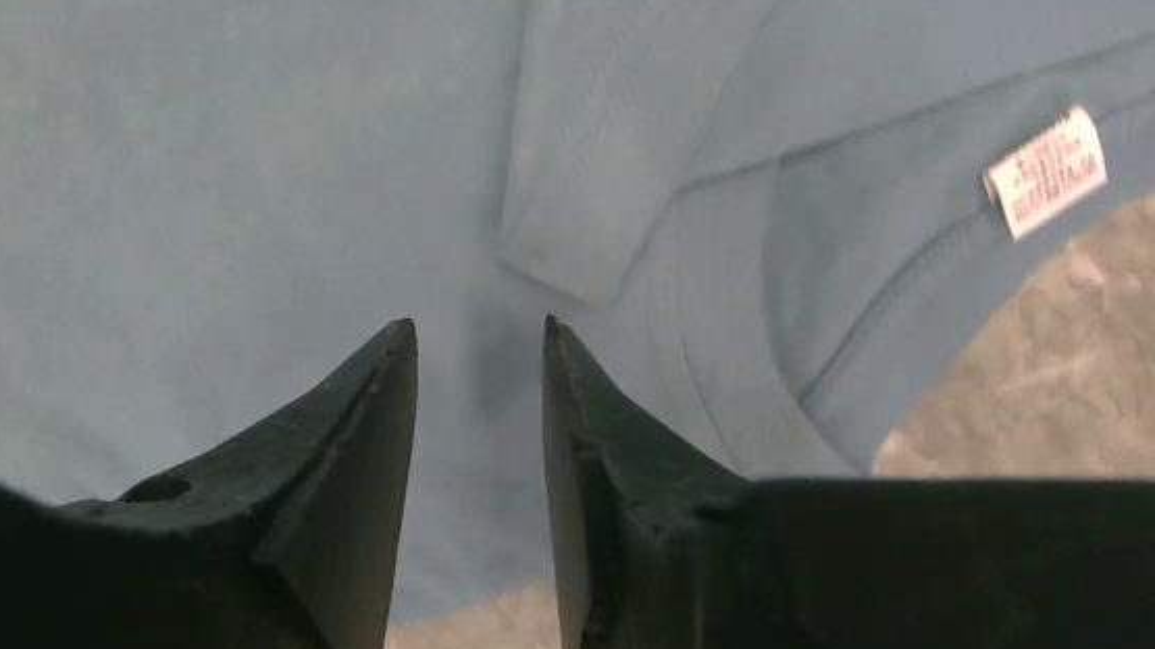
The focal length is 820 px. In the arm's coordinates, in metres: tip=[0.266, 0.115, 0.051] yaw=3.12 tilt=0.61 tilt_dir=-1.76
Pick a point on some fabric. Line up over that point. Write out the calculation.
Fabric: at (209, 30)
Where the gripper would land: (463, 271)
Gap right in the picture: about -0.051 m
Gap up in the picture: about 0.054 m
Picture right, in the arm's axes = (cos(yaw), sin(yaw)) = (cos(3.12), sin(3.12)) = (-1.000, 0.022)
Picture up, in the arm's axes = (-sin(yaw), cos(yaw)) = (-0.022, -1.000)
Move = gap right * picture right + gap up * picture up = -0.051 * (-1.000, 0.022) + 0.054 * (-0.022, -1.000) = (0.050, -0.055) m
Goal = tip + move = (0.266, 0.115) + (0.050, -0.055) = (0.316, 0.060) m
Distance to move = sqrt(0.050^2 + (-0.055)^2) = 0.074 m
Lined up before moving (within 0.02 m)? 0.074 >= 0.02, so no
